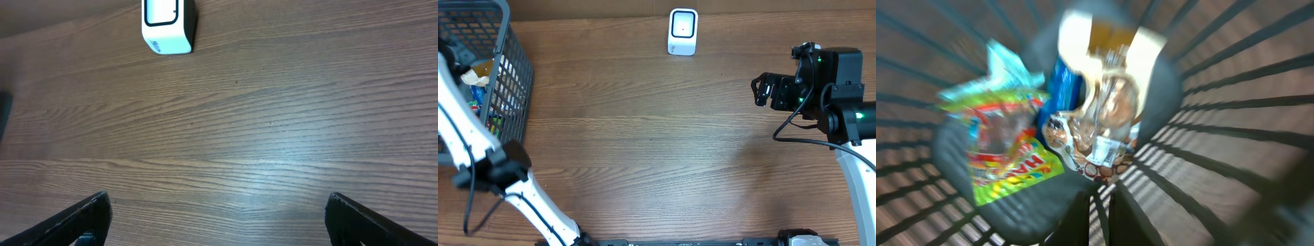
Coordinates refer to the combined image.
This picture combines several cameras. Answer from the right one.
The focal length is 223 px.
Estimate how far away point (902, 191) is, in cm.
25.2
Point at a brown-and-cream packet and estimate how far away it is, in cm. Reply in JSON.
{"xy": [1105, 116], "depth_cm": 30.1}
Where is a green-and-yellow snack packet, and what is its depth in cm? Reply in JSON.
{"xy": [1006, 157], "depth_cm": 29.2}
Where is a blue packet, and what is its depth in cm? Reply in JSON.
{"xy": [1061, 84], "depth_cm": 30.7}
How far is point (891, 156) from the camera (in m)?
0.26
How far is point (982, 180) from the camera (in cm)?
30.0
